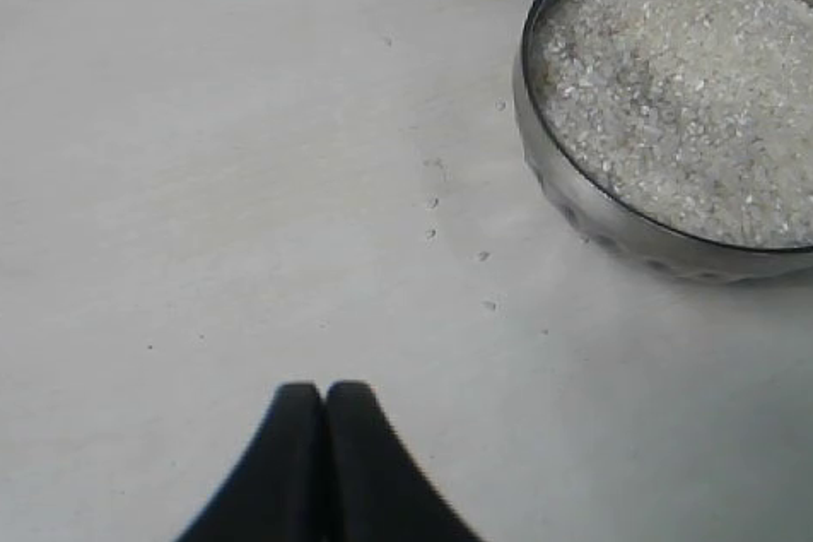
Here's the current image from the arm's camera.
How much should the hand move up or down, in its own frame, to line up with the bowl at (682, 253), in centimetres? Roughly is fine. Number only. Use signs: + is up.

-3

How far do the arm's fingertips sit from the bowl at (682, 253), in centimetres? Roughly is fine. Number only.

20

